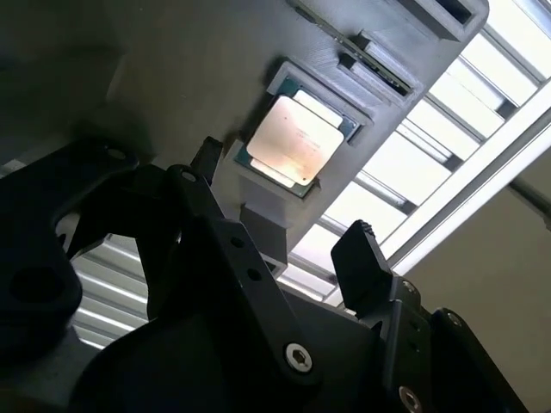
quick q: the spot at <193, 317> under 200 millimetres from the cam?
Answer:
Yes
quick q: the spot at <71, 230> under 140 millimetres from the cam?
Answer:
Yes
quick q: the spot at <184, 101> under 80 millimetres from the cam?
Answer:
No
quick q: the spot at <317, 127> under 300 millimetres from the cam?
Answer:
Yes
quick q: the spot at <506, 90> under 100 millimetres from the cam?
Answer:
No
